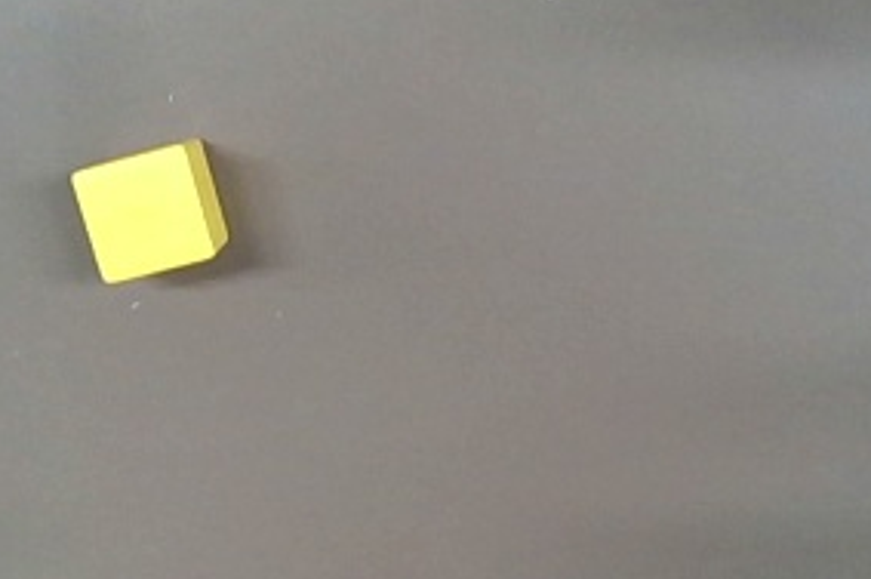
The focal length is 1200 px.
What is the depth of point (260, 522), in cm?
57.6
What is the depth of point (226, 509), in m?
0.575
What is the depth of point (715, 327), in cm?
54.9
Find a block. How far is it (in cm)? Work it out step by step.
Location: (146, 210)
Endpoints: (87, 231), (220, 195)
Size in pixels = √((220 − 87)² + (231 − 195)²) = 138 px
Physical size ≈ 5.8 cm
Depth = focal length × physical size / size in pixels = 1200 × 5.8 / 138 = 50.4 cm
